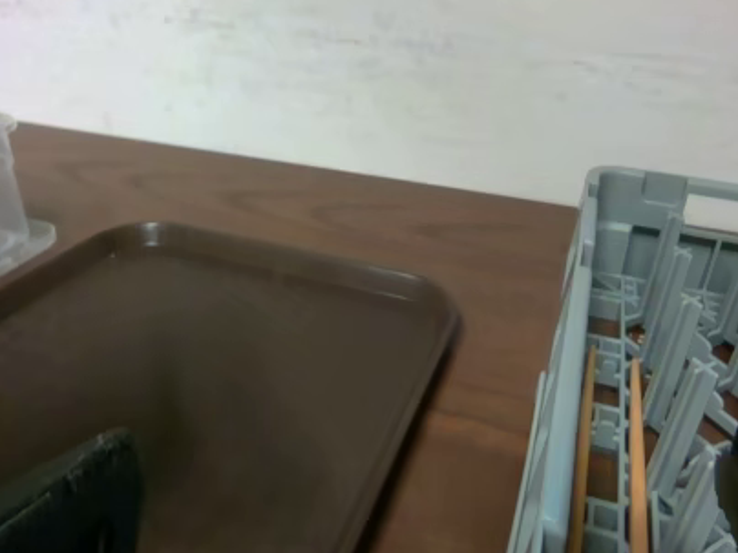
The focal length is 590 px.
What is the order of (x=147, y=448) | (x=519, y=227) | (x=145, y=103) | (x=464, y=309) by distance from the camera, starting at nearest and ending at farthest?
(x=147, y=448) → (x=464, y=309) → (x=519, y=227) → (x=145, y=103)

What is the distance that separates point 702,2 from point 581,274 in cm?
34.0

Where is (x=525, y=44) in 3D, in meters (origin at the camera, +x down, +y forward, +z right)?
(-0.212, 0.526, 0.143)

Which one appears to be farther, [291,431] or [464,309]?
[464,309]

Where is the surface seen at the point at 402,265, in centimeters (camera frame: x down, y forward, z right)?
(-0.9, 48.4, 2.9)

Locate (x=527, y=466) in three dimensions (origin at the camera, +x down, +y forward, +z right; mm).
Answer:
(98, 302, 82)

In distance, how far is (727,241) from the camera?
1.325 feet

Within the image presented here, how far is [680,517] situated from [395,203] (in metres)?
0.41

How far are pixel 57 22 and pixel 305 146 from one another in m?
0.31

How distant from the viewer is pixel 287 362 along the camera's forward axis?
37.7cm

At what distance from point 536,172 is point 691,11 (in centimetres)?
19.3

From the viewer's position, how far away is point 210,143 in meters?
0.69

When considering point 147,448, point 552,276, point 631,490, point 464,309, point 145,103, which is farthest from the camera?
point 145,103

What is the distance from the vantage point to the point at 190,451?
0.32m

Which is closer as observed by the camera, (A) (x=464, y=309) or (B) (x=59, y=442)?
(B) (x=59, y=442)

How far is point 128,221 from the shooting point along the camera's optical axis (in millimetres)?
542

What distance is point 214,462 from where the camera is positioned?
31.0cm

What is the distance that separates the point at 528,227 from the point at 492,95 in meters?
0.13

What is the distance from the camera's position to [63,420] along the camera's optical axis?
33.6 centimetres

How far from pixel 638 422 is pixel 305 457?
0.588 ft

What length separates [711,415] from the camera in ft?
1.06

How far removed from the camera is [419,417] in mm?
340

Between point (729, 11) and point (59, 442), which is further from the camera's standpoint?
point (729, 11)
